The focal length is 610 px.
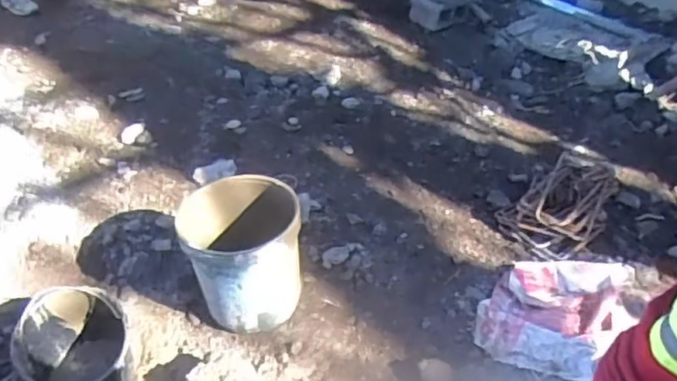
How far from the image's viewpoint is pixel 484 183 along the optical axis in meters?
2.473

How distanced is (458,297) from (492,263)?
0.242 metres

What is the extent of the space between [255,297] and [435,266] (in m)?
0.652

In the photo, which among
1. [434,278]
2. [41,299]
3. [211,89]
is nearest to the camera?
[41,299]

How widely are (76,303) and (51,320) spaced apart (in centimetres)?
7.0

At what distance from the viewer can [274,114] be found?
2.693 m

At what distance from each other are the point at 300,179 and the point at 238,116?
0.580 m

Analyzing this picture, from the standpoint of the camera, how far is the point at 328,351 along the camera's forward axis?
1.681 metres

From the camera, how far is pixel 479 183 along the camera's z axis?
2.460 meters

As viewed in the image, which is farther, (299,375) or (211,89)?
(211,89)

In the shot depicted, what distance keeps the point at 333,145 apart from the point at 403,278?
83.8cm

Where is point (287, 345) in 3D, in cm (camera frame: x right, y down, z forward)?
(-14.1, 43.3, 169.6)

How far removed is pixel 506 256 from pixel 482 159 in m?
0.705

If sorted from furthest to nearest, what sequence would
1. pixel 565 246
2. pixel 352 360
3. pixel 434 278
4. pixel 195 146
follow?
pixel 195 146 → pixel 565 246 → pixel 434 278 → pixel 352 360

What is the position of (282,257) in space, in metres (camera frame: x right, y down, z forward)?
(-0.143, 0.170, 1.548)

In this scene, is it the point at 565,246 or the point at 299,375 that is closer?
the point at 299,375

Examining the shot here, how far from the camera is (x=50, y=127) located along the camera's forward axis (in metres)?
2.490

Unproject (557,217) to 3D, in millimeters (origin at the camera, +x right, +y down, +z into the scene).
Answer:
(758, 95, 2108)

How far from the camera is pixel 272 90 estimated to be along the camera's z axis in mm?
2925

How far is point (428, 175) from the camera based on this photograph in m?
2.481

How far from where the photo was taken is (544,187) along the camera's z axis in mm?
2260

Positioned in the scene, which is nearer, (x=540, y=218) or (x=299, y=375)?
(x=299, y=375)

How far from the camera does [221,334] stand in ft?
5.707
